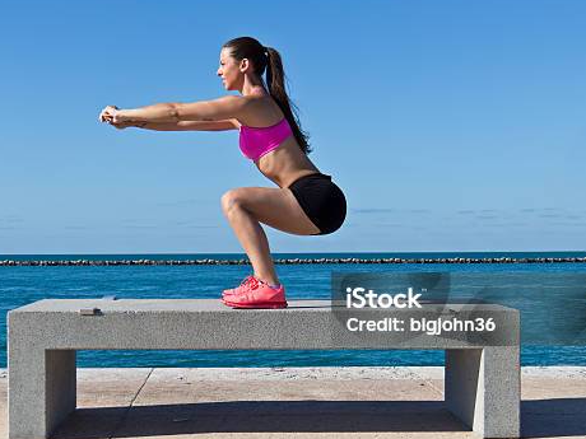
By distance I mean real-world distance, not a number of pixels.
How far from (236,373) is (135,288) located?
1729 inches

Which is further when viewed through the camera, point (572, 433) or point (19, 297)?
point (19, 297)

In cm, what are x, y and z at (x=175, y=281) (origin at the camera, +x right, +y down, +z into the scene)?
(-824, 436, 5815)

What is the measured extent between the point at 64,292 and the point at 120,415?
43.0 meters

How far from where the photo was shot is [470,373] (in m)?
5.27

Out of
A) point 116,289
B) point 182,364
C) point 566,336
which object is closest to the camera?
point 182,364

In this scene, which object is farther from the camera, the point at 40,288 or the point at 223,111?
the point at 40,288

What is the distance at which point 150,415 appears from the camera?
223 inches

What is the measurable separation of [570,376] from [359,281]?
9.93ft

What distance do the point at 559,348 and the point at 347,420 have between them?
15612mm

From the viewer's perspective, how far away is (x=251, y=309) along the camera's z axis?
16.2 ft

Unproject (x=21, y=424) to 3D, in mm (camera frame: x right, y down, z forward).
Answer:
(-1599, 1206, 4856)

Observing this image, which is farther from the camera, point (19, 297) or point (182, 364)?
point (19, 297)

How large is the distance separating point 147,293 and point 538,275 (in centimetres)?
3900

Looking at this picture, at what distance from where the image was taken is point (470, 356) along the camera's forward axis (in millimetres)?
5317

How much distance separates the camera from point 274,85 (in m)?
5.46

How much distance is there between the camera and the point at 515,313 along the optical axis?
4.94 meters

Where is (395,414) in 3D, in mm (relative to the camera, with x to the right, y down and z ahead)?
(701, 1333, 5745)

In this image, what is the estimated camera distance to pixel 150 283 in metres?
57.1

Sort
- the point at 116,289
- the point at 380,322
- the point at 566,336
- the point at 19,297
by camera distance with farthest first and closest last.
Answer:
1. the point at 116,289
2. the point at 19,297
3. the point at 566,336
4. the point at 380,322

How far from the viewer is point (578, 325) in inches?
1168

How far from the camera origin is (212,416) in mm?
5592

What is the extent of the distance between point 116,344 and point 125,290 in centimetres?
4455
